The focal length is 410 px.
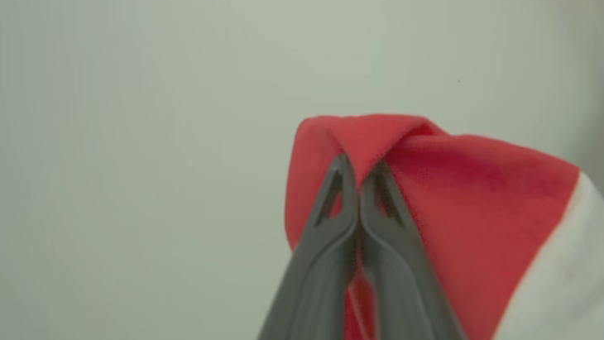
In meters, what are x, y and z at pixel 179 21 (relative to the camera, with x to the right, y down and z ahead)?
(-0.200, -0.246, 0.678)

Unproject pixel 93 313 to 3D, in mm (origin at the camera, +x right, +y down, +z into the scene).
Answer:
(-286, 199, 611)

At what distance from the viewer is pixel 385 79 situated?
0.79 metres

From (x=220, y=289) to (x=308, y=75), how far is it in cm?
39.3

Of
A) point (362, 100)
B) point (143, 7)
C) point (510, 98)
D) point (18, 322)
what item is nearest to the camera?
point (18, 322)

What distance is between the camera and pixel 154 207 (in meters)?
0.65

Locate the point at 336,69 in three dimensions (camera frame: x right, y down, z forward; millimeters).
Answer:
(66, -193, 758)

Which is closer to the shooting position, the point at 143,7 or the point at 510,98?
the point at 143,7

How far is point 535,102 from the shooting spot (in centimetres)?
92.2

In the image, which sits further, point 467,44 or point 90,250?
point 467,44

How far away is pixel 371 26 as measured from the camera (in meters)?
0.79

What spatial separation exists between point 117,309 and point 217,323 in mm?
141

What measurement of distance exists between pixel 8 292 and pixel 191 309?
0.767 ft

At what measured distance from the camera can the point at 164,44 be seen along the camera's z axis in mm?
670

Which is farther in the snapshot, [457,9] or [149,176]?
[457,9]

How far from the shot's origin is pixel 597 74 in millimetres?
1017

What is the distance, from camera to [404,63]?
808mm

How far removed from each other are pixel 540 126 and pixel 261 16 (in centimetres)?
71.9

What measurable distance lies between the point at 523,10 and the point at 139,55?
35.44 inches

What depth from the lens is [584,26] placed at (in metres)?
1.01

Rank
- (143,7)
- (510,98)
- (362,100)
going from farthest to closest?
(510,98) > (362,100) > (143,7)

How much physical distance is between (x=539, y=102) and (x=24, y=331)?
1.09m

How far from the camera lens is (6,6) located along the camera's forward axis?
601mm
